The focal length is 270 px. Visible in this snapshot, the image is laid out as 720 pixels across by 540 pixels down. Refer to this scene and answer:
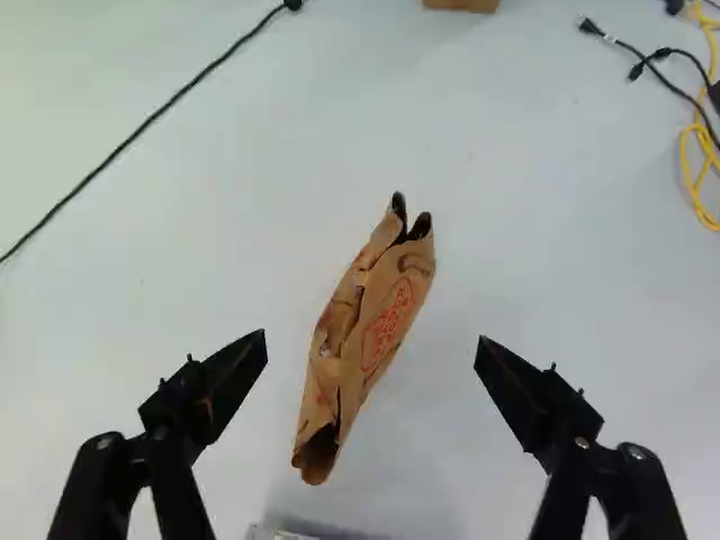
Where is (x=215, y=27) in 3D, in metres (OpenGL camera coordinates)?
(-0.397, 0.655, -0.664)

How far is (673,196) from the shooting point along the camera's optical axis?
681 millimetres

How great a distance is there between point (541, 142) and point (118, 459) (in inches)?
35.22

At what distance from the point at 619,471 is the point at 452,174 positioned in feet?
2.22

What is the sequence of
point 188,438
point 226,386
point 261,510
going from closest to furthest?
point 188,438 < point 226,386 < point 261,510

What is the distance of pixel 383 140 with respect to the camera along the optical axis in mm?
668

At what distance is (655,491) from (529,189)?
730 millimetres

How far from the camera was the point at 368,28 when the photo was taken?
26.49 inches

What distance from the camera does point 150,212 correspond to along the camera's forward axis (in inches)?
25.73

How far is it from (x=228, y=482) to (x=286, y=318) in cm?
41.9

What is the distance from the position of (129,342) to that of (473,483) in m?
0.91

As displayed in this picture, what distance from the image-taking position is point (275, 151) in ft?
2.17

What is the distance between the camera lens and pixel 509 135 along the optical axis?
26.59 inches

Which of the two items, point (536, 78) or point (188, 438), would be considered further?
point (536, 78)

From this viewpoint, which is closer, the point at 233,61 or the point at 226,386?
the point at 226,386

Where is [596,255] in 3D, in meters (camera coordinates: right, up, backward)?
(0.575, 0.068, -0.672)

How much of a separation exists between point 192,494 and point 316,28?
3.047 ft

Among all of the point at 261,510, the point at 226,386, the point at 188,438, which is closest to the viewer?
the point at 188,438

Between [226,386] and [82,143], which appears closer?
[226,386]

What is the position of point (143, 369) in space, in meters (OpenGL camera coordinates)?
(-0.555, -0.213, -0.645)

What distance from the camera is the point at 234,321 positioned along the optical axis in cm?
65.3

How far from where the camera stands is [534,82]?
0.68 meters

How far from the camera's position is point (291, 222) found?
66.0 centimetres
